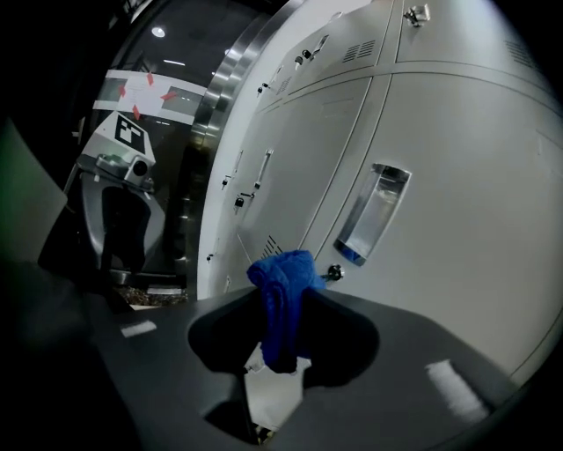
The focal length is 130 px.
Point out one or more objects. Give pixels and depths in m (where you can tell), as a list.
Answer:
- cloth [283, 295]: 0.084 m
- locker door [475, 175]

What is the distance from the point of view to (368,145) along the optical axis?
12.1 cm

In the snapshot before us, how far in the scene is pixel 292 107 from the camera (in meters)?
0.258

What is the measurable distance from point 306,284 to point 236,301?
52 millimetres

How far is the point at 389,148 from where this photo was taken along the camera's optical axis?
103mm

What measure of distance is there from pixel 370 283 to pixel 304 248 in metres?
0.095

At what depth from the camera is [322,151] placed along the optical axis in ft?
0.577

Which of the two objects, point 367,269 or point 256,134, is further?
point 256,134

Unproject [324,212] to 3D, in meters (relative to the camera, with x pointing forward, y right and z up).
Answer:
(0.164, 0.053, 0.015)

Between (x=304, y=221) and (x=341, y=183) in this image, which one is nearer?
(x=341, y=183)

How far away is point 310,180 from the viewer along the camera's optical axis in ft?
0.620

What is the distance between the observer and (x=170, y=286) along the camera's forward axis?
889 mm

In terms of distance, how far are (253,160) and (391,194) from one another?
388mm

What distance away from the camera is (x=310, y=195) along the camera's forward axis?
18.6 cm

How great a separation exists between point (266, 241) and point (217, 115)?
0.640m

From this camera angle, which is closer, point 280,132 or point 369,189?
point 369,189

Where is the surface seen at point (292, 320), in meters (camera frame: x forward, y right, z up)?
(0.085, 0.008, -0.070)

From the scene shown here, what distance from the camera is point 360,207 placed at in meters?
0.127
